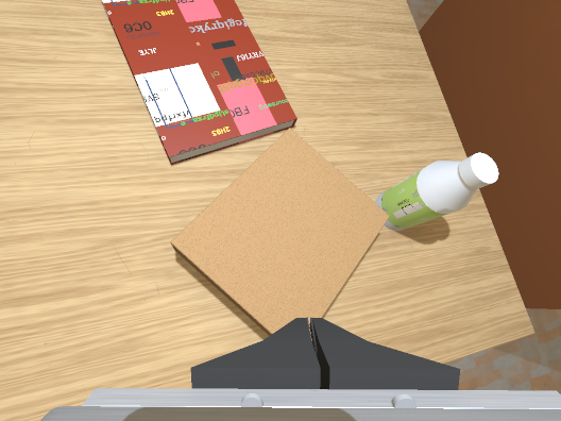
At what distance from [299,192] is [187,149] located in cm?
13.1

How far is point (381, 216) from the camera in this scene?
318mm

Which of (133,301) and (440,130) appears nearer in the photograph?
(133,301)

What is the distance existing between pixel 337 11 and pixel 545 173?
462mm

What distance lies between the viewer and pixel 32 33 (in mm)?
333

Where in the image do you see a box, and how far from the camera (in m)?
(283, 235), 0.284 m

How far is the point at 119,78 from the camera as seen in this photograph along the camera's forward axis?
343mm

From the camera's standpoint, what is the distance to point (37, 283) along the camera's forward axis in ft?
0.881

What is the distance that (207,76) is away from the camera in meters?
0.350

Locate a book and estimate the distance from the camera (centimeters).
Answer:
(197, 66), 35.0 centimeters

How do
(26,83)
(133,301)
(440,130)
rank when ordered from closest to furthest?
(133,301), (26,83), (440,130)

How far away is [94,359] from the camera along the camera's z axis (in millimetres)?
263

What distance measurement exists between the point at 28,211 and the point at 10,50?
191 millimetres

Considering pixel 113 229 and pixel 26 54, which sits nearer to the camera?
pixel 113 229

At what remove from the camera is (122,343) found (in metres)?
0.272

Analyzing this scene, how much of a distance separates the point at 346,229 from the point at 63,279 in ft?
0.905

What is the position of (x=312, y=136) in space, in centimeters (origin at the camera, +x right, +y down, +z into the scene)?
(4.4, -9.9, 38.7)

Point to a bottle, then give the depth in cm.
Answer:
(436, 190), 28.4 cm

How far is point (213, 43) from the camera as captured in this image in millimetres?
365

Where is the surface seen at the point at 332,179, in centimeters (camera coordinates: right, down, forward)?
(5.7, -3.4, 31.6)
